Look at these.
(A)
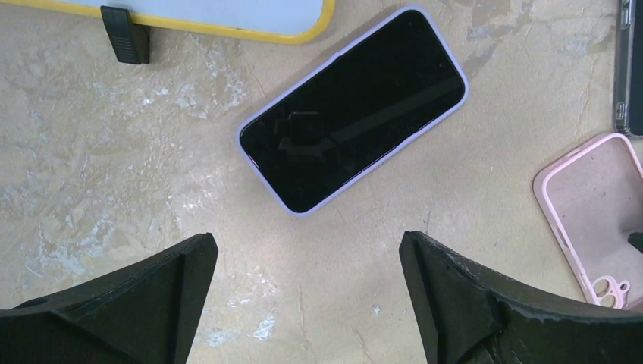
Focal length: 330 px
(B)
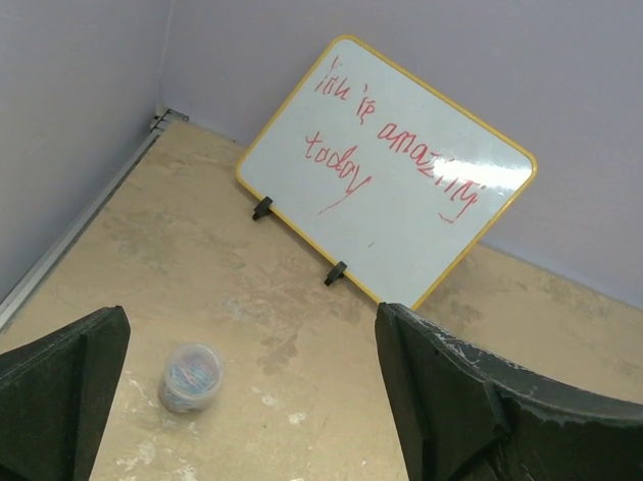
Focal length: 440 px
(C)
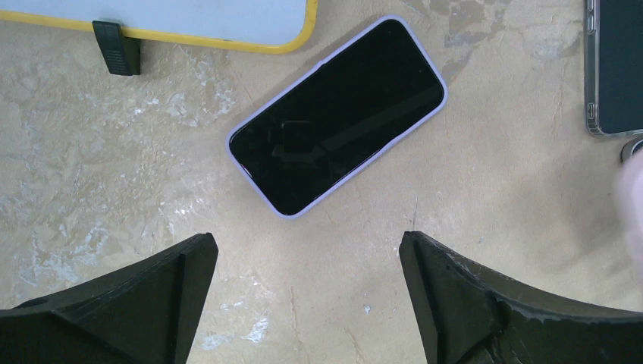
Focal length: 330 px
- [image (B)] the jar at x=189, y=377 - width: 5.5 cm.
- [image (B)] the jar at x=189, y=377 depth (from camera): 44.5 cm.
